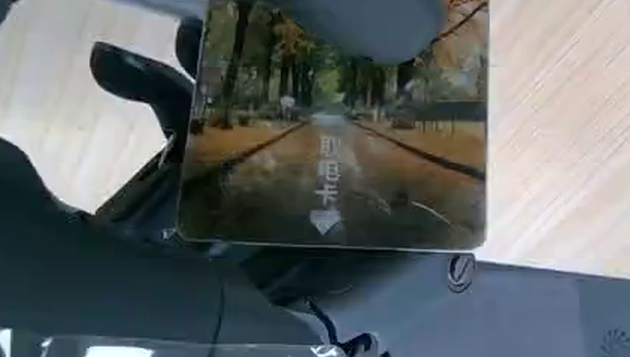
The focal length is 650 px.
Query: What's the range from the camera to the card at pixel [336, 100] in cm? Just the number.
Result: 11.7
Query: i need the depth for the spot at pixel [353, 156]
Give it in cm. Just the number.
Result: 11.6
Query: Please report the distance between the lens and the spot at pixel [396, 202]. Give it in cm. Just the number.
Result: 11.4
